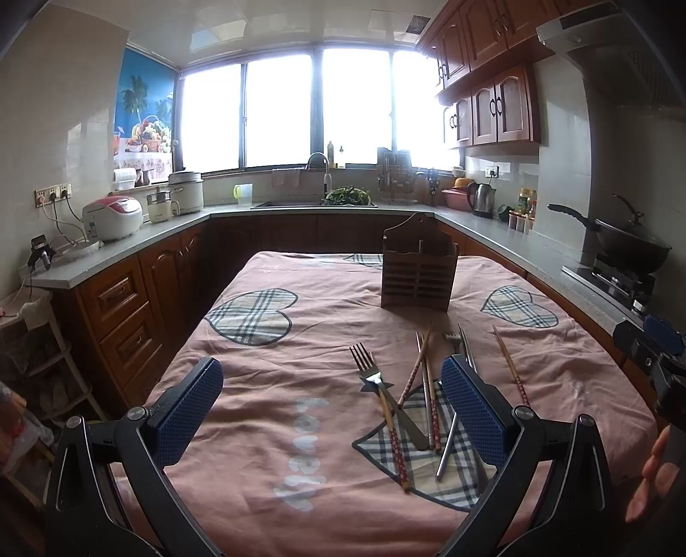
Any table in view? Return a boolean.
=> True
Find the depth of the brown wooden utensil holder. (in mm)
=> ~482 millimetres
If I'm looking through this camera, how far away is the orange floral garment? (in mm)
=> Not visible
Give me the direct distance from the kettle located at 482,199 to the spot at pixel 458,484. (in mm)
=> ~1714 millimetres
